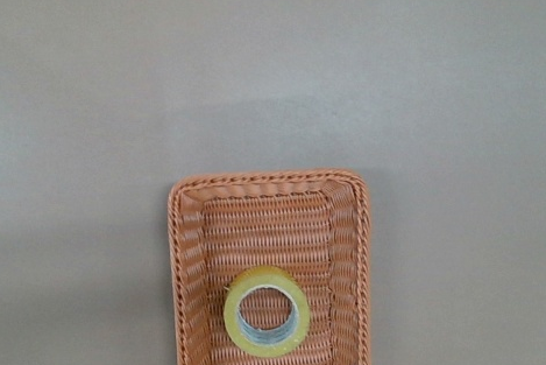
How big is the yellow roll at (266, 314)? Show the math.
Physical span ≈ 11.4 cm
Edges: (266, 266), (266, 356)
Span in pixels = 356 - 266 = 90 px
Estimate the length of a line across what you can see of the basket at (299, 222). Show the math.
Physical span ≈ 23.9 cm
Edges: (175, 308), (368, 298)
Span in pixels = √((368 - 175)² + (308 - 298)²) = 193 px
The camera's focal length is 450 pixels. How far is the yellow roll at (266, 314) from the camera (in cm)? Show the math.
Distance = focal length · physical span / span in pixels = 450 · 11.4 / 90 = 57.0 cm
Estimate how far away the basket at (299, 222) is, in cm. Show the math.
Distance = focal length · physical span / span in pixels = 450 · 23.9 / 193 = 55.7 cm
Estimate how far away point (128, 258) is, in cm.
59.6
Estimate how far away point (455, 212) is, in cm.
59.2
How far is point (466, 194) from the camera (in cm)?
58.9
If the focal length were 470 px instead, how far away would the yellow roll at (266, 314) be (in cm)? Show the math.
Distance = focal length · physical span / span in pixels = 470 · 11.4 / 90 = 59.5 cm
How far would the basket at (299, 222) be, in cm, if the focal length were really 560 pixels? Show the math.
Distance = focal length · physical span / span in pixels = 560 · 23.9 / 193 = 69.3 cm
